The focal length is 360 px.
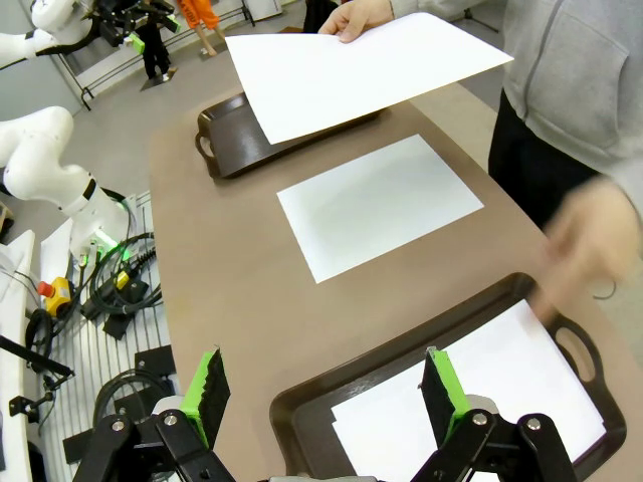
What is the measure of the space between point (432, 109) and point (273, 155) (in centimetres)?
169.1

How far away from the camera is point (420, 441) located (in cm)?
37.9

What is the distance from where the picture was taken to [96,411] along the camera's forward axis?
23.68 inches

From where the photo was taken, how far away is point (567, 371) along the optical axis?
1.242 feet

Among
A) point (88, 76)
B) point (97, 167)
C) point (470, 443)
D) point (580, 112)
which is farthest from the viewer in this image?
point (88, 76)

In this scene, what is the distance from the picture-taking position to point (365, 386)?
0.432 m

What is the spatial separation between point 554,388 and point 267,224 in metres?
0.508

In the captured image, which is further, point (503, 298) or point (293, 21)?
point (293, 21)

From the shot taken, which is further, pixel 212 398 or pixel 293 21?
pixel 293 21

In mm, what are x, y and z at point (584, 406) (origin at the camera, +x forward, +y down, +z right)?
(347, 197, 332)

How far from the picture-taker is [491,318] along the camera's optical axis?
0.442 metres

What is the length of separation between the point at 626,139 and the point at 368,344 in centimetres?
51.3

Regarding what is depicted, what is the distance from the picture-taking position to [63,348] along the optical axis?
72.7 centimetres

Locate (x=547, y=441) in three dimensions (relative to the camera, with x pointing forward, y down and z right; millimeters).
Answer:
(73, 50, 59)

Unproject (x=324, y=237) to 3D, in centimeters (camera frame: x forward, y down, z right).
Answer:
(57.6, -2.3, 0.0)

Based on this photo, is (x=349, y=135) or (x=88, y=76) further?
(x=88, y=76)

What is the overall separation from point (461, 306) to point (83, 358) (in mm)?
815

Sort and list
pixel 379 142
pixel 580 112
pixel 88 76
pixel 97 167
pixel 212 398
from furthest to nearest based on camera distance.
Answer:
pixel 88 76
pixel 97 167
pixel 379 142
pixel 580 112
pixel 212 398

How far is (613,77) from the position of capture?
1.118 feet

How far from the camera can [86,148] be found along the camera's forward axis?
9.155 feet

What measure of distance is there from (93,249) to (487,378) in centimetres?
90.8

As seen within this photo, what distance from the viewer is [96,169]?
8.221ft

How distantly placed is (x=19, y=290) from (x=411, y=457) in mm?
1096
